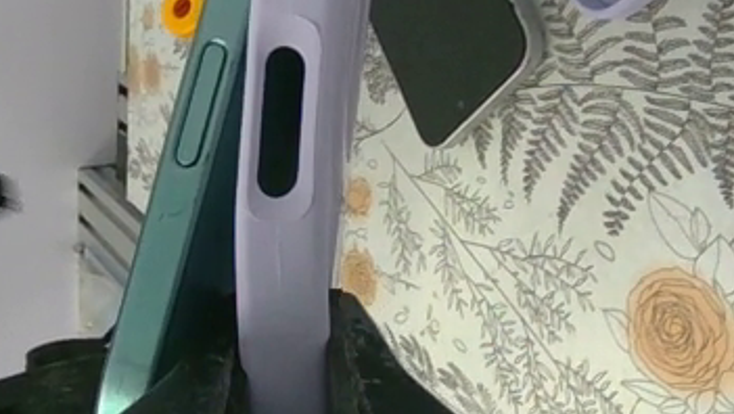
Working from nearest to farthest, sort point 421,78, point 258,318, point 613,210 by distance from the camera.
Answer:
point 258,318, point 613,210, point 421,78

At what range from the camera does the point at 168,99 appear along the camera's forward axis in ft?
1.95

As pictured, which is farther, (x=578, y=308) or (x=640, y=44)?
(x=578, y=308)

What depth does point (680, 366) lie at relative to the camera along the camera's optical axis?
0.967ft

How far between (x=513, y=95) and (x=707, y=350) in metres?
0.11

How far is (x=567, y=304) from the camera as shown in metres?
0.33

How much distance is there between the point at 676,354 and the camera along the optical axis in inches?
11.62

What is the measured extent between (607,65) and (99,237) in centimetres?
53.5

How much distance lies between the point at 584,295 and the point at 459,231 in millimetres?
67

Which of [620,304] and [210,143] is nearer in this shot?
[210,143]

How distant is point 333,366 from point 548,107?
0.758 feet

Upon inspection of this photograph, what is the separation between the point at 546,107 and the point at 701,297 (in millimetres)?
85

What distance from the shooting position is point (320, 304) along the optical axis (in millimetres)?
116

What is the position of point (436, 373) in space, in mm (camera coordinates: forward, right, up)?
(396, 29, -72)

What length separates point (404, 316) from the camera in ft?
1.35

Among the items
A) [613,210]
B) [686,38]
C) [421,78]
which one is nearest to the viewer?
[686,38]

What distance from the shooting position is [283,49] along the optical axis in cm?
11.6

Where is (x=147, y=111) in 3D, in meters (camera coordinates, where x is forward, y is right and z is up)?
(0.626, -0.155, 0.067)

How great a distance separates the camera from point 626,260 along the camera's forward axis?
0.31 meters

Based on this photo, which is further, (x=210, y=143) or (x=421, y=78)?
(x=421, y=78)

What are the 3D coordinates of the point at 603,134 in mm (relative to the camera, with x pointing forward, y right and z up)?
(308, 78, 24)

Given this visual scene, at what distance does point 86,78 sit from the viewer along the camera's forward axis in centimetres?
74.4

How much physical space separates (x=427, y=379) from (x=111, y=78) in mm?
471
